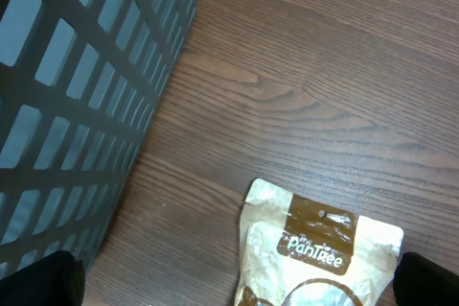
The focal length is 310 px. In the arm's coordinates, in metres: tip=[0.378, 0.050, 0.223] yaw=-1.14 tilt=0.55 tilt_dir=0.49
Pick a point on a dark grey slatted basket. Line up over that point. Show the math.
Dark grey slatted basket: at (49, 58)
Going straight down, the gripper lands at: (235, 214)
Offset right in the image ≈ -0.071 m
Offset up in the image ≈ 0.077 m
Image right, in the arm's axes = (cos(yaw), sin(yaw)) = (cos(-1.14), sin(-1.14)) = (0.418, -0.909)
Image up, in the arm's axes = (-sin(yaw), cos(yaw)) = (0.909, 0.418)
Move = offset right × image right + offset up × image up = -0.071 × (0.418, -0.909) + 0.077 × (0.909, 0.418) = (0.040, 0.097) m
Target = tip + move = (0.378, 0.050) + (0.040, 0.097) = (0.418, 0.147) m
Length of the move = √(0.040² + 0.097²) = 0.105 m
Lined up to begin with (within 0.02 m)? 0.105 ≥ 0.02, so no
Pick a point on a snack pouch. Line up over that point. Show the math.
Snack pouch: at (319, 251)
Going straight down, the gripper lands at: (235, 214)
Offset right in the image ≈ 0.082 m
Offset up in the image ≈ -0.033 m
Image right, in the arm's axes = (cos(yaw), sin(yaw)) = (cos(-1.14), sin(-1.14)) = (0.418, -0.909)
Image up, in the arm's axes = (-sin(yaw), cos(yaw)) = (0.909, 0.418)
Move = offset right × image right + offset up × image up = 0.082 × (0.418, -0.909) + (-0.033) × (0.909, 0.418) = (0.004, -0.088) m
Target = tip + move = (0.378, 0.050) + (0.004, -0.088) = (0.382, -0.038) m
Length of the move = √(0.004² + (-0.088)²) = 0.088 m
Lined up to begin with (within 0.02 m)? 0.088 ≥ 0.02, so no
